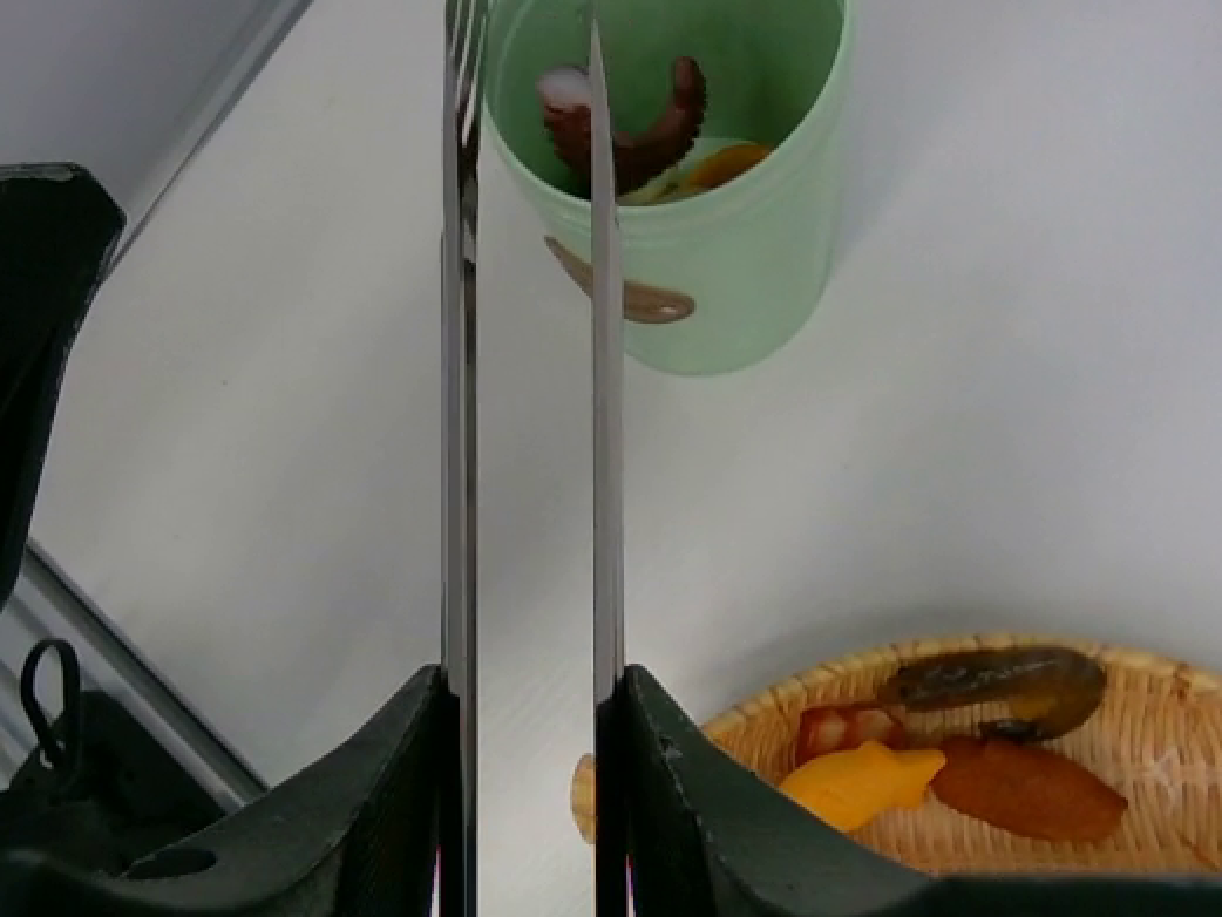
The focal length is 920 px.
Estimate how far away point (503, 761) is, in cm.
39.6
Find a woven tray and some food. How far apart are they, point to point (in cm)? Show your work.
Woven tray: at (1202, 754), depth ≈ 32.0 cm
Food: at (1019, 789), depth ≈ 33.1 cm
Gap across the image ≈ 6.2 cm
Depth gap = 33.1 - 32.0 = 1.1 cm
Total distance = √(gap across the image² + depth gap²) = √(6.2² + 1.1²) = 6.3 cm
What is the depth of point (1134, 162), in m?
0.359
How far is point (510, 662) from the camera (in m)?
0.399
